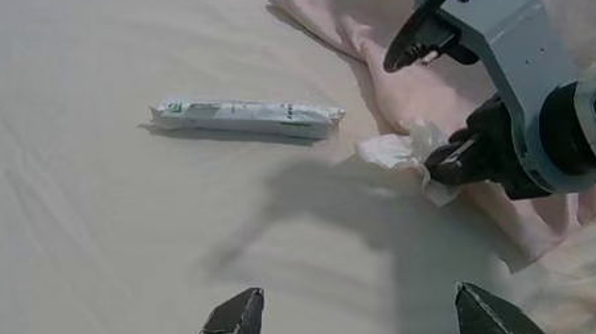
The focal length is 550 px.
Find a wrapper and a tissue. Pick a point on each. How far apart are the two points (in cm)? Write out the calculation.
Wrapper: at (245, 118), depth ~ 40.7 cm
Tissue: at (395, 151), depth ~ 38.5 cm
Offset across the image ~ 11.2 cm
Depth offset = 40.7 - 38.5 = 2.2 cm
Distance = sqrt(offset across the image**2 + depth offset**2) = sqrt(11.2**2 + 2.2**2) = 11.4 cm
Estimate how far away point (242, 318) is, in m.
0.095
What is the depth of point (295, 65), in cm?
49.4
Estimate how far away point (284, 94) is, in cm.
45.9
